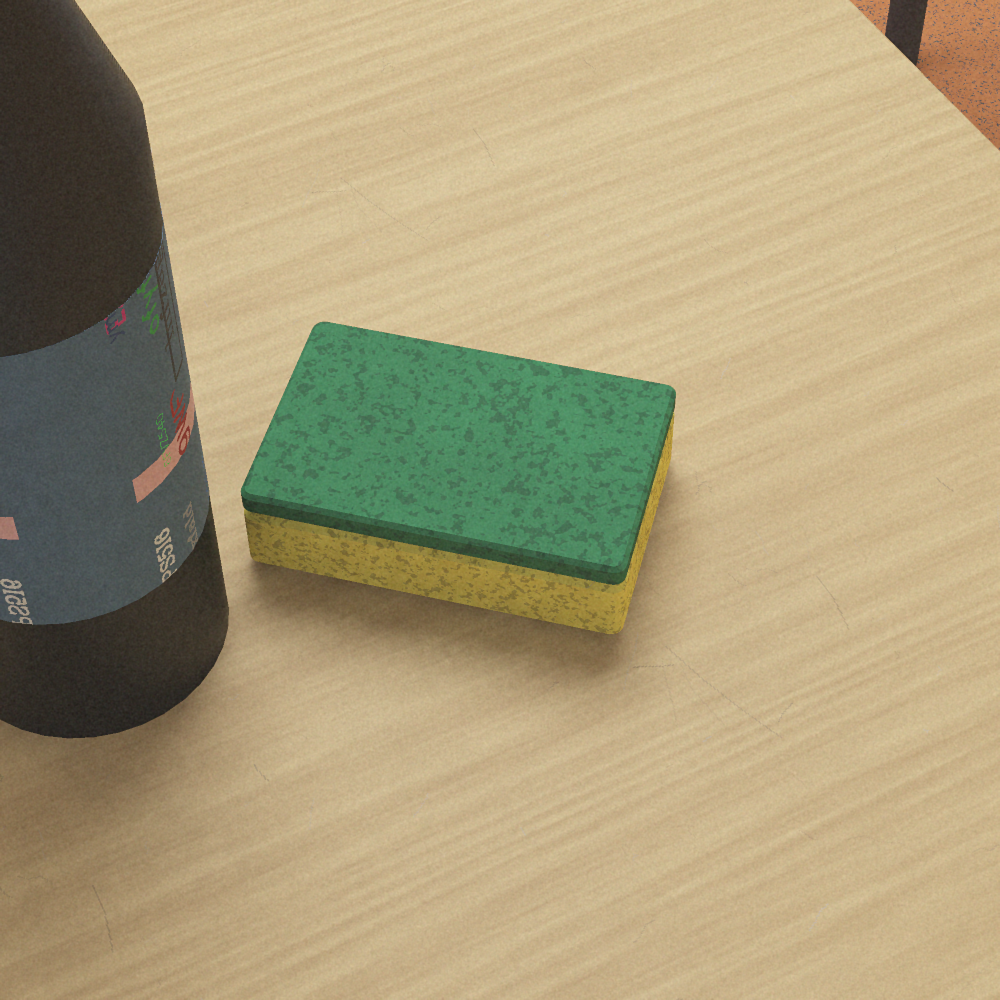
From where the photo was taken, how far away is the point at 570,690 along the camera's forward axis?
1.537 feet

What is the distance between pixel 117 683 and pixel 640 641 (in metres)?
0.11

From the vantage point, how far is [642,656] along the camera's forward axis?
0.47 metres

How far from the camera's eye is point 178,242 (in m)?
0.56

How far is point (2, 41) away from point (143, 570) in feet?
0.40

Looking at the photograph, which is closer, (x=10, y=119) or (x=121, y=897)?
(x=10, y=119)

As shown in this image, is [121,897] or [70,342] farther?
[121,897]

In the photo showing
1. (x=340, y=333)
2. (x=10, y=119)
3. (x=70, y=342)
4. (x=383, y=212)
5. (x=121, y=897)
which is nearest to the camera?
(x=10, y=119)

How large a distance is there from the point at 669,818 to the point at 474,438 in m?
0.09

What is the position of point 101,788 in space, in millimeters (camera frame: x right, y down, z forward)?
(-82, 60, 454)

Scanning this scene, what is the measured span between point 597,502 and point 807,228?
0.417 ft

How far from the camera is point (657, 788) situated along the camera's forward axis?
0.45 m

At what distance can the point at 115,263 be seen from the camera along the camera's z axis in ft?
1.23

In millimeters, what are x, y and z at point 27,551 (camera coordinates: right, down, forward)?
(-89, 10, 414)

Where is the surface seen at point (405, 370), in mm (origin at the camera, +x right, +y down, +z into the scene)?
(-21, -29, 496)

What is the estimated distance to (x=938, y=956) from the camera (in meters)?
0.43

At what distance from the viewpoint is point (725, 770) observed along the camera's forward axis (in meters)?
0.46

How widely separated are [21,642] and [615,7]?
278 millimetres

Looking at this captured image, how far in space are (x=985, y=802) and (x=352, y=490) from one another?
0.484ft

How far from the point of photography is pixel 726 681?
47.0 cm

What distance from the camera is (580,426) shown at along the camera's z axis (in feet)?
1.59

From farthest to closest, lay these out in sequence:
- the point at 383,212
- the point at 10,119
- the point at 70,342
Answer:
the point at 383,212, the point at 70,342, the point at 10,119

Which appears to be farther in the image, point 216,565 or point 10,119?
point 216,565
